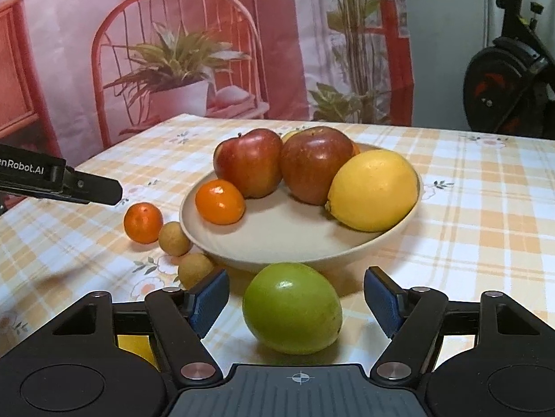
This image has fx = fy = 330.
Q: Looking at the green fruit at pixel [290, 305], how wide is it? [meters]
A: Roughly 0.04 meters
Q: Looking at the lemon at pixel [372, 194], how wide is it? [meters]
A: Roughly 0.06 meters
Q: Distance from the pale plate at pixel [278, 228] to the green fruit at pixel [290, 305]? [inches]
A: Roughly 5 inches
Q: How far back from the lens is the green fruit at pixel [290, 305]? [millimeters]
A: Roughly 124 millimeters
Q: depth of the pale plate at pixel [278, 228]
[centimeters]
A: Roughly 26 centimeters
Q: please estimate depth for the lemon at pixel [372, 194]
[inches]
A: Roughly 8 inches
